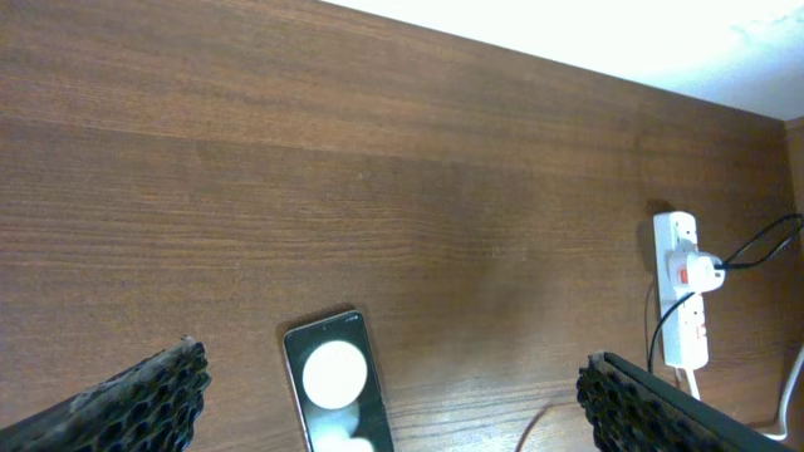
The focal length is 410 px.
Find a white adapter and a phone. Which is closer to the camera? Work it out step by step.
White adapter: pixel (687, 274), depth ≈ 50.7 cm
Phone: pixel (328, 350), depth ≈ 34.9 cm
Compare the depths: 34.9 < 50.7
Closer: phone
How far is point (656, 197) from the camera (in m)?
0.572
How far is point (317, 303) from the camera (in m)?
0.355
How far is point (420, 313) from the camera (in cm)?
39.5
